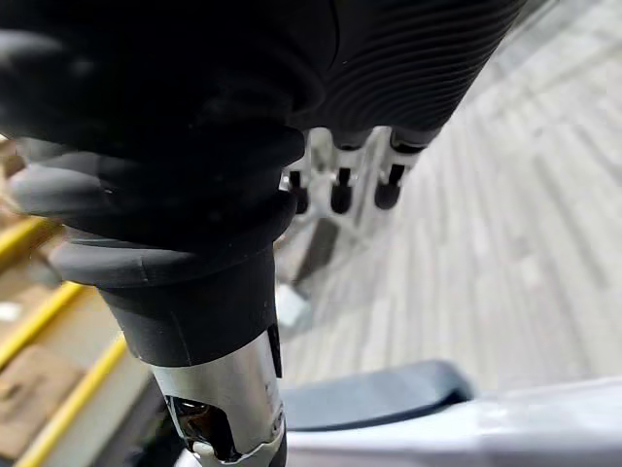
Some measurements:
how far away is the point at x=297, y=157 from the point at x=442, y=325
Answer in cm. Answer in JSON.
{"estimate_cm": 87.5}
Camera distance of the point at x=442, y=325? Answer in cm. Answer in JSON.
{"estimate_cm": 81.5}
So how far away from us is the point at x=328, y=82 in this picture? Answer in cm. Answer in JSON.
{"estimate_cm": 7.3}
